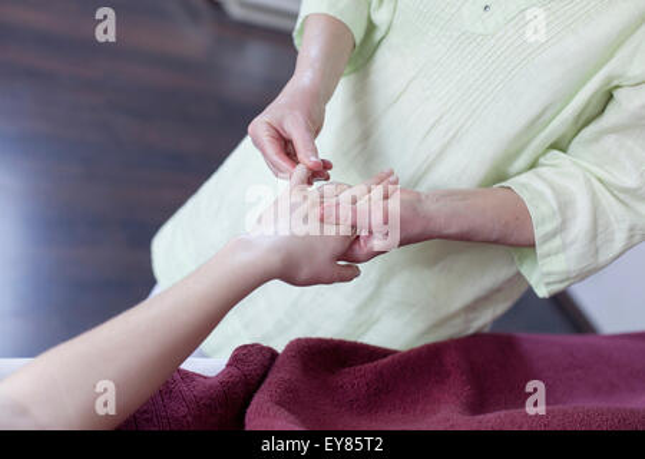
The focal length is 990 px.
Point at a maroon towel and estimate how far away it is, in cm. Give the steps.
Pixel: (207, 396)
Endpoints: (119, 428), (277, 353)
Apparent size = √((277 - 119)² + (428 - 353)²) = 175 px
Actual size ≈ 17.0 cm
Depth = focal length × actual size / apparent size = 990 × 17.0 / 175 = 96.2 cm
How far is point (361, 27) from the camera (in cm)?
110.4
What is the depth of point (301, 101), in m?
1.035
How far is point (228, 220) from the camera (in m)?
1.217
